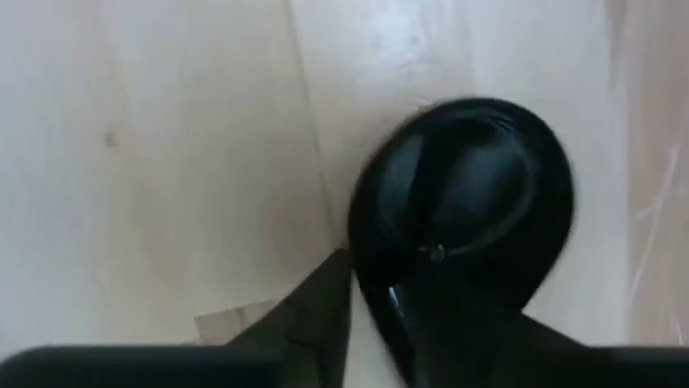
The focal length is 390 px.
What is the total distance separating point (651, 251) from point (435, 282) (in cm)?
7.7

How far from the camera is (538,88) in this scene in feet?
0.323

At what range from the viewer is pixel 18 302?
0.092 metres

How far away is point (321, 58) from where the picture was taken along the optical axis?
0.295 ft

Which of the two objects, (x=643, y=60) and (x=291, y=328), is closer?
(x=291, y=328)

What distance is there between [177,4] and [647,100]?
119 mm

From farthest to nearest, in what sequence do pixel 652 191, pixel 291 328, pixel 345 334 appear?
pixel 652 191
pixel 345 334
pixel 291 328

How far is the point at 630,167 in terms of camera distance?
0.107 m

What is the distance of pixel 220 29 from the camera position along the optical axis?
0.086 meters

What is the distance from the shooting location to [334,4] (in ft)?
0.288

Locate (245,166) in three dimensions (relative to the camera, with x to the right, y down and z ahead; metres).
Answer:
(-0.024, -0.007, 0.093)

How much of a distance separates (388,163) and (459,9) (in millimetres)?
40

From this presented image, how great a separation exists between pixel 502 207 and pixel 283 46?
0.210 ft

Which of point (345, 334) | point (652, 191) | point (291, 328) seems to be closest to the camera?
point (291, 328)

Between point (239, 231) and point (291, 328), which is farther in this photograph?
point (239, 231)

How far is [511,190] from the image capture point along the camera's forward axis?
9.5 centimetres

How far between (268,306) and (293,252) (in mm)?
16

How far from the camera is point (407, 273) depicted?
0.095 metres

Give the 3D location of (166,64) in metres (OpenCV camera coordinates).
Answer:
(-0.039, -0.029, 0.085)

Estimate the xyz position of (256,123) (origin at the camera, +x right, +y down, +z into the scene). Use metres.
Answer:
(-0.021, -0.016, 0.091)

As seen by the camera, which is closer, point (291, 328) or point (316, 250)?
point (291, 328)

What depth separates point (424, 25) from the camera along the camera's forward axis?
9.1 cm

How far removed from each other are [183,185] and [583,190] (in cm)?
10.5
